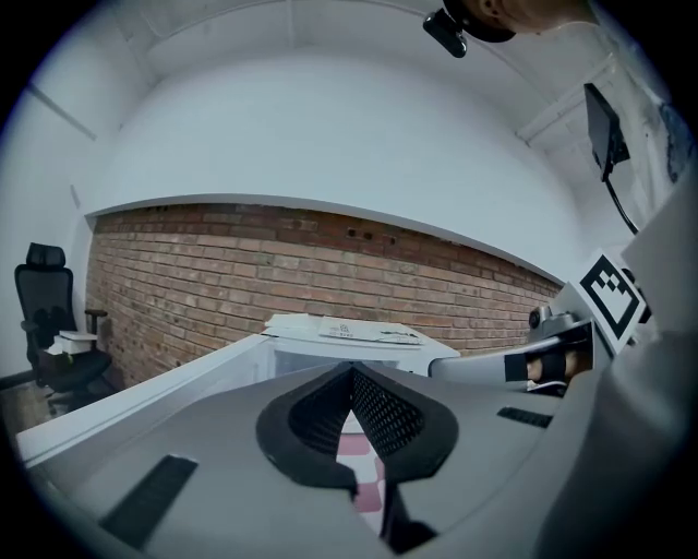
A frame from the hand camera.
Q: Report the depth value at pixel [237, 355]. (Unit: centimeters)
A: Its depth is about 19.9 centimeters.
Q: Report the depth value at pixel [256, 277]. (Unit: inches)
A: It's roughly 25.9 inches from the lens.
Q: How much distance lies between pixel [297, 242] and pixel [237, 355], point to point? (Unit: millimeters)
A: Roughly 556 millimeters.
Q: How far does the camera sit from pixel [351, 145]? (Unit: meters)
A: It's about 0.591 meters away.
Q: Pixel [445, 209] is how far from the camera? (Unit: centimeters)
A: About 62.3 centimeters.
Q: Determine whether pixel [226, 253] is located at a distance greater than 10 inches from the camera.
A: Yes
